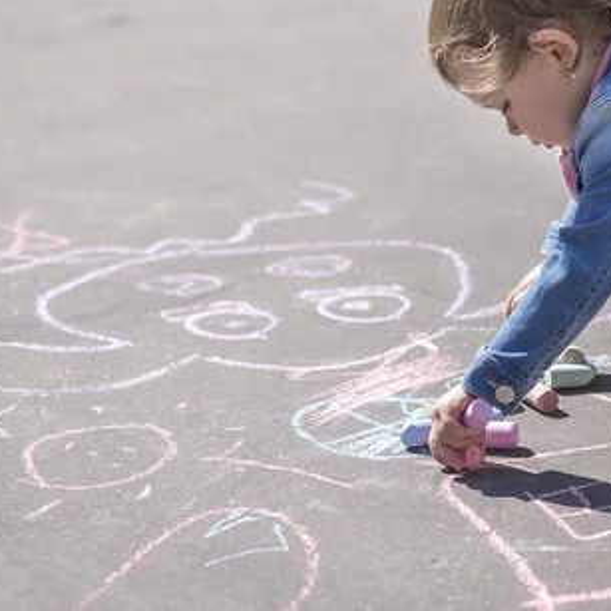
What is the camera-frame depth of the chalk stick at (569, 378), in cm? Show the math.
Edges: (543, 377), (595, 377)
Physical span parallel to the image plane: about 10.4 cm
Apparent span = 595 - 543 = 52 px
Focal length: about 1530 px
Distance from the camera = focal length * physical span / apparent span = 1530 * 10.4 / 52 = 306.0 cm
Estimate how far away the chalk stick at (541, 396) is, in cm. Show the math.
Edges: (529, 390), (559, 409)
Physical span parallel to the image plane: about 6.8 cm
Apparent span = sqrt((559 - 529)^2 + (409 - 390)^2) = 36 px
Distance from the camera = focal length * physical span / apparent span = 1530 * 6.8 / 36 = 289.0 cm
